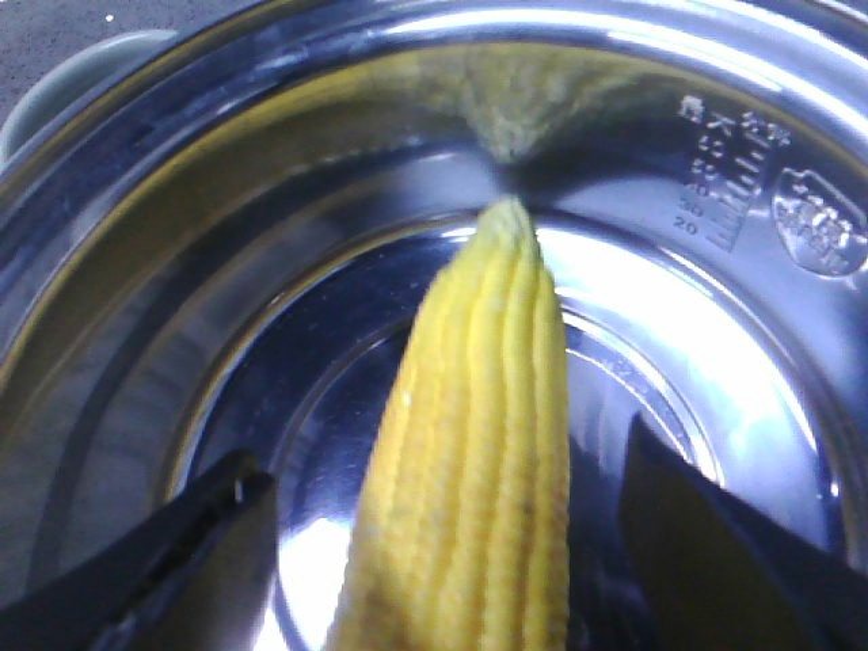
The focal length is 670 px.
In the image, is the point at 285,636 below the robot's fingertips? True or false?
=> True
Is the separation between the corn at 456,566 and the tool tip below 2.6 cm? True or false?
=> True
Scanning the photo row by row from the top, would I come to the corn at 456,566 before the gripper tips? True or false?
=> False
